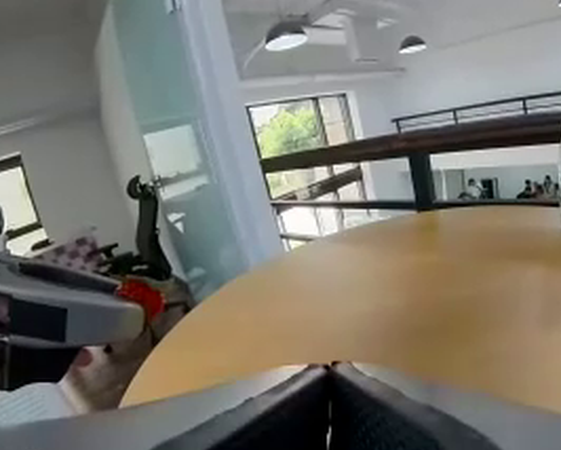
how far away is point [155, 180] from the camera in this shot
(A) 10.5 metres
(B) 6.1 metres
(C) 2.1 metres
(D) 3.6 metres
(C)
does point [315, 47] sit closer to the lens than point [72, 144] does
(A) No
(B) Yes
(A)
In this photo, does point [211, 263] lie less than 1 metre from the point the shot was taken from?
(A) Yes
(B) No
(B)
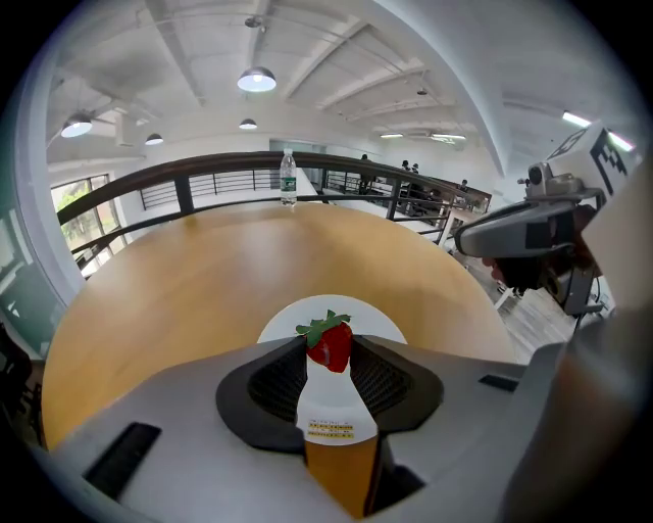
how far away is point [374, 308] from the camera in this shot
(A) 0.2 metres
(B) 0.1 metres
(A)
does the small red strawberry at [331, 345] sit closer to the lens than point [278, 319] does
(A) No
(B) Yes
(B)
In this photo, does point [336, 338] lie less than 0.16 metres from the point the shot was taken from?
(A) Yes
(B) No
(A)
